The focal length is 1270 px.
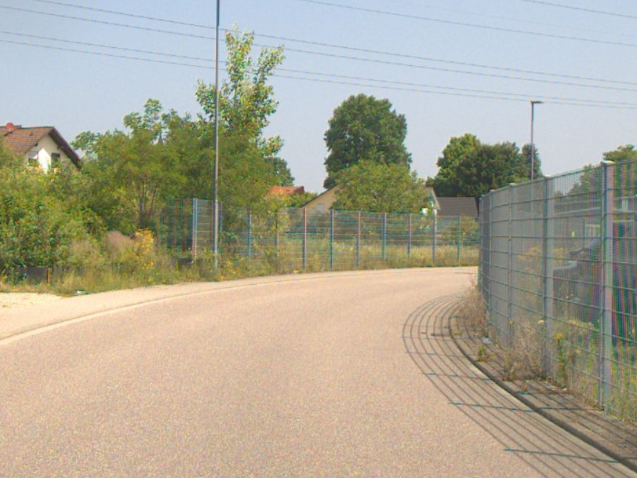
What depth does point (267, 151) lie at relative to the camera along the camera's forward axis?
39627mm

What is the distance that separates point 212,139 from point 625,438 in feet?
87.1

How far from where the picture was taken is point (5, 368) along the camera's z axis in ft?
41.9

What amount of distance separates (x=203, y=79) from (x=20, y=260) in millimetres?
12761

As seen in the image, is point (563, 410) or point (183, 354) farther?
point (183, 354)

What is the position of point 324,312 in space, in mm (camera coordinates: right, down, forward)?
(94, 1259, 22734)

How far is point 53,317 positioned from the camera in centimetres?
1900

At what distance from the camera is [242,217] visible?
3647 centimetres

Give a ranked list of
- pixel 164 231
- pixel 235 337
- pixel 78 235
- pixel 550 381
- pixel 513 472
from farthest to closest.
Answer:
pixel 164 231, pixel 78 235, pixel 235 337, pixel 550 381, pixel 513 472

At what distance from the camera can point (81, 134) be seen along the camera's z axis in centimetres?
3641

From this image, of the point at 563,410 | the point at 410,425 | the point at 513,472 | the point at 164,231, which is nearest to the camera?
the point at 513,472

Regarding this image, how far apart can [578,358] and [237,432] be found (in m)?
4.41

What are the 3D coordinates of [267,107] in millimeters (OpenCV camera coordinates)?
(-1607, -3939, 39629)

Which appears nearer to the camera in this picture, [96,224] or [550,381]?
[550,381]

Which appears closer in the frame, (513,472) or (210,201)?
(513,472)

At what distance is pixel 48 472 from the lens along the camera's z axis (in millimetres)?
7569

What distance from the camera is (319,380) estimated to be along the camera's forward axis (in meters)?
12.9

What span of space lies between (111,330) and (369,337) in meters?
3.65

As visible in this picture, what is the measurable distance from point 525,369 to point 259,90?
26842mm

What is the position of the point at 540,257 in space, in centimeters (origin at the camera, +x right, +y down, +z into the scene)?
(249, 20, 1452)

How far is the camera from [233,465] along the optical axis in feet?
26.4

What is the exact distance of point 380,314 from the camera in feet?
76.1

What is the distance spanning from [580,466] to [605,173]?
11.9ft
